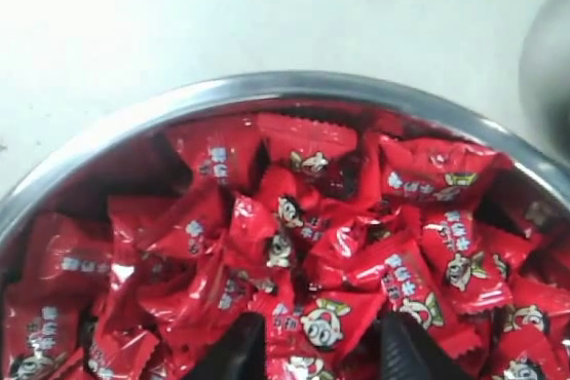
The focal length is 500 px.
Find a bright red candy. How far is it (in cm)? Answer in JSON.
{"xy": [218, 147], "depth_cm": 15.7}
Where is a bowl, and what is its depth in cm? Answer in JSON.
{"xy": [121, 156], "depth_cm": 15.4}
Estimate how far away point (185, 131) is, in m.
0.153
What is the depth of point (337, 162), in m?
0.163
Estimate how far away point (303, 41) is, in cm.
18.4
